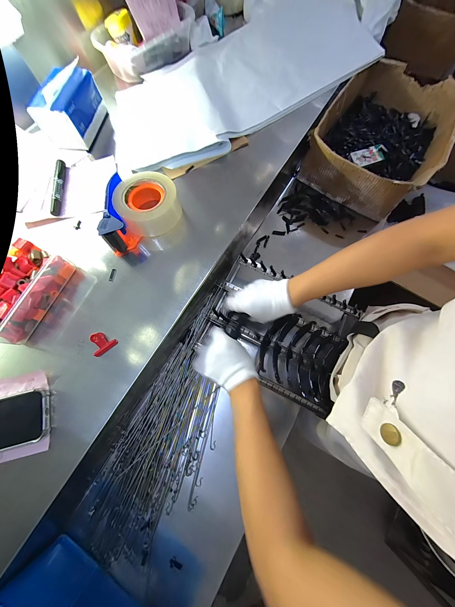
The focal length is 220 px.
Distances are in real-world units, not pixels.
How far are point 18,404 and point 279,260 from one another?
603mm

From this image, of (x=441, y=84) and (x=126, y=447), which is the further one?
(x=441, y=84)

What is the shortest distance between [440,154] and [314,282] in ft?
1.806

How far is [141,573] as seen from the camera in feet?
1.407

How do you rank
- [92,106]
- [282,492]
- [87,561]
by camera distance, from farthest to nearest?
[92,106] > [87,561] > [282,492]

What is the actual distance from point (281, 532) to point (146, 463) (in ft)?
1.045

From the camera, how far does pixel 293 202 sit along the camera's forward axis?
0.639 m

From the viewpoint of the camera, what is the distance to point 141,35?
576 millimetres

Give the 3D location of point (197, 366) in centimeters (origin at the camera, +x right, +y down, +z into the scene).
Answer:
(-5.7, 11.9, 40.9)

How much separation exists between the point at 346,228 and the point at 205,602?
2.969ft

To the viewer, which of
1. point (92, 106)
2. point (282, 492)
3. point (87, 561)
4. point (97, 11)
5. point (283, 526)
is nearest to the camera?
point (283, 526)

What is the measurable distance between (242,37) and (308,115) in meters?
0.345

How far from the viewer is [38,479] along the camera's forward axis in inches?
17.53

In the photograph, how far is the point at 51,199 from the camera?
1.502ft

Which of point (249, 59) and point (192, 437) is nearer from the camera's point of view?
point (192, 437)

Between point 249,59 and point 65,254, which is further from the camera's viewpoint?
point 249,59

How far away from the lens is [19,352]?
384 mm

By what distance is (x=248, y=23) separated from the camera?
0.671 meters

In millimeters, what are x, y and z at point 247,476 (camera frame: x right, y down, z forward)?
(25, 214, 268)

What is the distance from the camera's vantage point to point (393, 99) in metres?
0.642

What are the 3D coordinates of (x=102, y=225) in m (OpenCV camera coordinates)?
(-0.217, -0.135, 0.377)

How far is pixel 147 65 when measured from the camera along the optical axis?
0.591 meters

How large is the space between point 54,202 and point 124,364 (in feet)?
1.258
